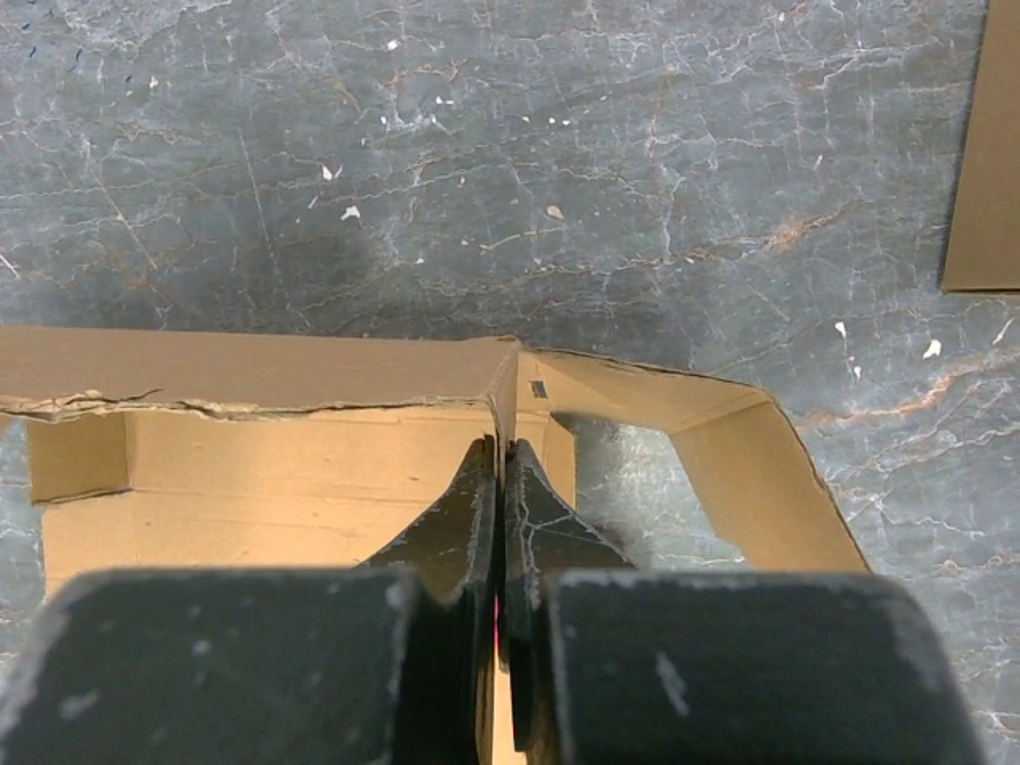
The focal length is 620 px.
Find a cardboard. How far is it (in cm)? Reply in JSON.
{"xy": [982, 255], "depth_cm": 29.9}
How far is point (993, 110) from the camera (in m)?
0.289
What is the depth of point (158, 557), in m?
0.377
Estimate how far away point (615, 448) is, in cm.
34.3
